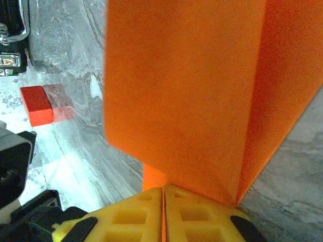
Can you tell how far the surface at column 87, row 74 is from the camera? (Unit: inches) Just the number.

5.9

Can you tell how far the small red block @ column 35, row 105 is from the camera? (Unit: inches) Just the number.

11.1

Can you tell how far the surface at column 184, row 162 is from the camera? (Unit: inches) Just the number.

3.2

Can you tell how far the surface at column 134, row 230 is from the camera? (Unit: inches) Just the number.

2.3

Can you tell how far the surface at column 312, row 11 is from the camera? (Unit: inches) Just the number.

1.7

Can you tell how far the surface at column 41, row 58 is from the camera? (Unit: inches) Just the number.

10.8

